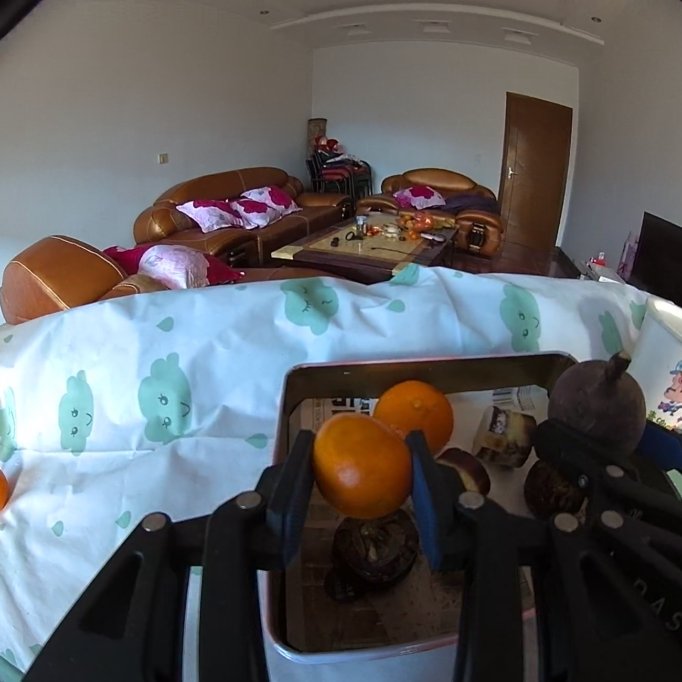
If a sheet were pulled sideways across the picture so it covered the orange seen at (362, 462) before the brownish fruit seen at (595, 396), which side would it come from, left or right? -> left
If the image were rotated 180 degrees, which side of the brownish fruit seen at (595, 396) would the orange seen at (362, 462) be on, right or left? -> right
